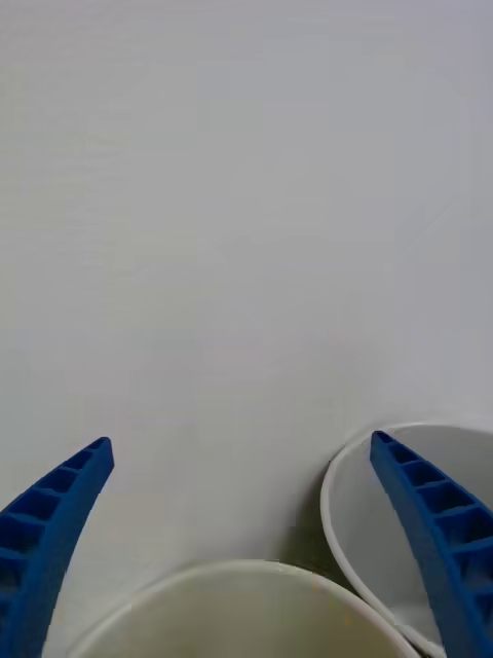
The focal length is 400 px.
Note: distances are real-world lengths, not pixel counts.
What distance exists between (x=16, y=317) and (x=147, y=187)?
0.083 m

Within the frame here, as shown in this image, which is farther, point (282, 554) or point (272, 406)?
point (282, 554)

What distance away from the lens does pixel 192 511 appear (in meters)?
0.254

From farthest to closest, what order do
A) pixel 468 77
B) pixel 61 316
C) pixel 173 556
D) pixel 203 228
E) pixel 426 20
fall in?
pixel 468 77
pixel 426 20
pixel 173 556
pixel 203 228
pixel 61 316

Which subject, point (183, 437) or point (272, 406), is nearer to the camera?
point (183, 437)

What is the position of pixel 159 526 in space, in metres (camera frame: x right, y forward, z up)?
(-0.051, 0.240, -0.117)

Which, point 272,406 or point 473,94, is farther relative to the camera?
point 473,94

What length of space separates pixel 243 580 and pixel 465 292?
0.337 m

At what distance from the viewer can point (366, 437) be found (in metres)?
0.353

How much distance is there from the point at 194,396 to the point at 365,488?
0.200m

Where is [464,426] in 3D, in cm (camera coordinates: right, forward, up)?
(19.4, 35.5, -8.4)

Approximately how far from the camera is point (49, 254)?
17.0 cm

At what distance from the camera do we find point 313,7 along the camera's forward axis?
231 mm

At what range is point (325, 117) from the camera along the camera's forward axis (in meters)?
0.252

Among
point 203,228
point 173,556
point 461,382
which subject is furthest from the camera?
point 461,382

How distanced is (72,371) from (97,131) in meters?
0.107

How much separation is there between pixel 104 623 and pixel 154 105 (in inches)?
10.84

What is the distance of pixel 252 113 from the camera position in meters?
0.220

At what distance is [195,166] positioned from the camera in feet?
0.673

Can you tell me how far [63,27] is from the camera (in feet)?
0.517

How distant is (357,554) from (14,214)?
34.5 cm

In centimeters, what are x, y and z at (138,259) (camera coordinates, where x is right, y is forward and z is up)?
(-5.2, 19.5, 3.5)

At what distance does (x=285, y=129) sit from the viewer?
235 mm
